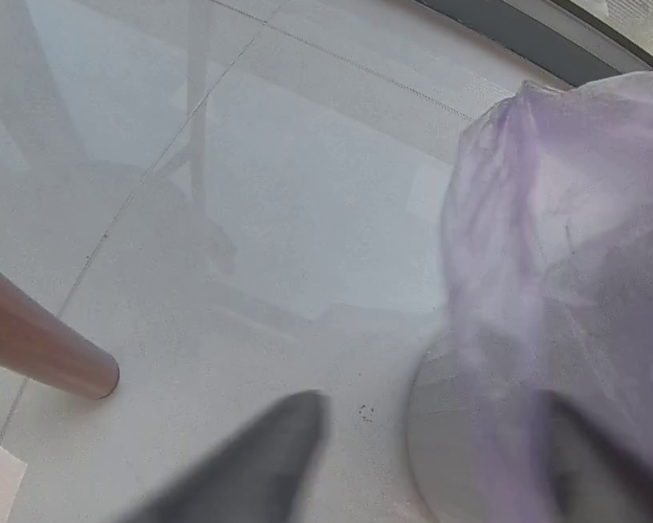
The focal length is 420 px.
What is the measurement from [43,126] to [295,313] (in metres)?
0.228

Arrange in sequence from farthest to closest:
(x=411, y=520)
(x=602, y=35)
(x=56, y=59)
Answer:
(x=602, y=35), (x=56, y=59), (x=411, y=520)

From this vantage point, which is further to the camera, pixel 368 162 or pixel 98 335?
pixel 368 162

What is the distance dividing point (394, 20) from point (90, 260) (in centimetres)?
35.4

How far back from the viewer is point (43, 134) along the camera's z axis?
27.4cm

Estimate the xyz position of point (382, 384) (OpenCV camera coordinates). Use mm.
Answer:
(34, 79, 266)

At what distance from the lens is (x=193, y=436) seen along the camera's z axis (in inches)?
9.23

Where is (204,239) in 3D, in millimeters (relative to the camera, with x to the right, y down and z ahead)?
(-80, -13, 276)

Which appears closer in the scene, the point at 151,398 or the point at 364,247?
the point at 151,398

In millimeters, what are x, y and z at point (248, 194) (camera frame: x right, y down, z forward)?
(-55, -45, 292)

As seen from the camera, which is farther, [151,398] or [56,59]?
[56,59]

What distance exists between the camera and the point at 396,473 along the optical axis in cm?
24.6

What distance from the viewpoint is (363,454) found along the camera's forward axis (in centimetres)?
24.7

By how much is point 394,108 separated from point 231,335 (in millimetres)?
228

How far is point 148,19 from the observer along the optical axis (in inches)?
12.71

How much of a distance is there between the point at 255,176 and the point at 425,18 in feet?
0.892

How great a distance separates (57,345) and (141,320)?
0.092 metres

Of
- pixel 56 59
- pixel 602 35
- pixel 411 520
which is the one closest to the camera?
pixel 411 520

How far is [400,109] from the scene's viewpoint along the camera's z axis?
0.344 m

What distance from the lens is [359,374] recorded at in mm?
266

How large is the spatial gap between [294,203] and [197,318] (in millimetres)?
101

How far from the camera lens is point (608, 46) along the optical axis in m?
0.387

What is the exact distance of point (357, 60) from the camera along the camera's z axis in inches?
13.90
